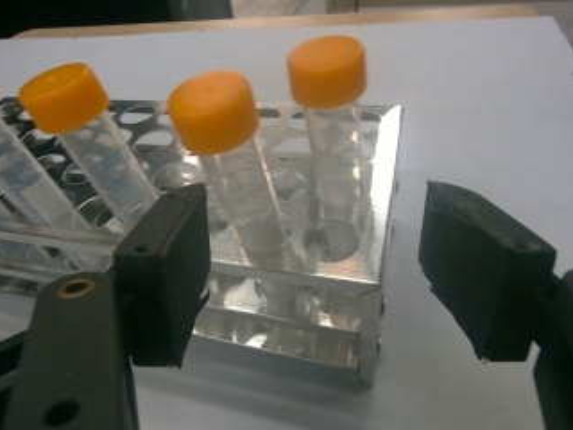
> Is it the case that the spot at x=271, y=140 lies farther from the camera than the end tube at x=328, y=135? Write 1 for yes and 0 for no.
1
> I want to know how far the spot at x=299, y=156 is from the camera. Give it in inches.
6.4in
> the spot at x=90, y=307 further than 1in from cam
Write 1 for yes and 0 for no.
1
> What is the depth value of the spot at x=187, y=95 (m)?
0.093m
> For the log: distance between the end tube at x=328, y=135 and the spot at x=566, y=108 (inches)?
10.4in
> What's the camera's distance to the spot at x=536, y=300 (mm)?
73mm
